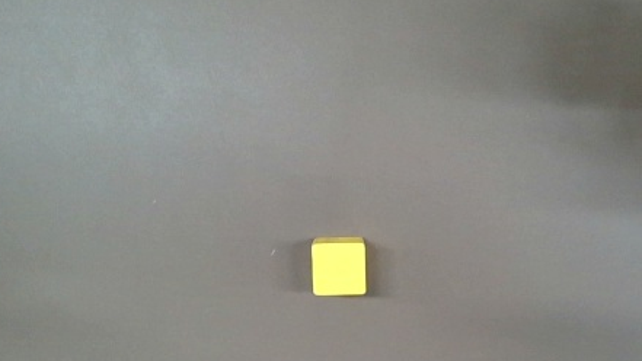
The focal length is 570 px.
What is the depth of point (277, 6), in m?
0.54
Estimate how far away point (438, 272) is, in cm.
57.7
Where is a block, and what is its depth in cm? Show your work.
Location: (338, 265)
Opposite edges: (339, 237), (339, 296)
Apparent span = 296 − 237 = 59 px
True span ≈ 5.5 cm
Depth = focal length × true span / apparent span = 570 × 5.5 / 59 = 53.1 cm
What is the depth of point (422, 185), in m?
0.56
